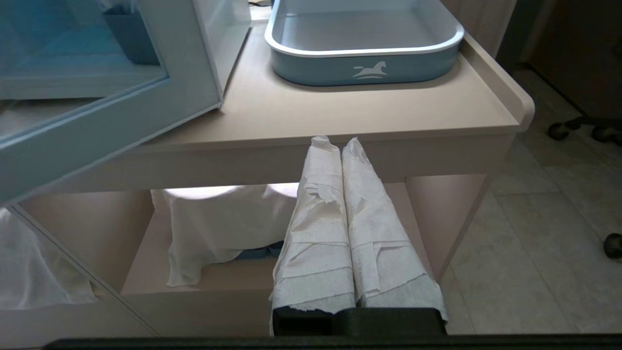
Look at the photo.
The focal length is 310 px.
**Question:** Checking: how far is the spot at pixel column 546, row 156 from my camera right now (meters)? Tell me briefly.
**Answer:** Close to 1.629 m.

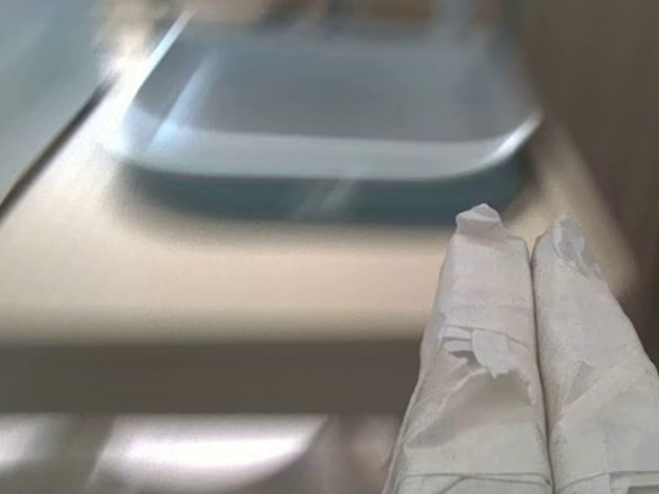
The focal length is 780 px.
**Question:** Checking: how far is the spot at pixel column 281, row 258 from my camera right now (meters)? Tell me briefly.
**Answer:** Close to 0.570 m.

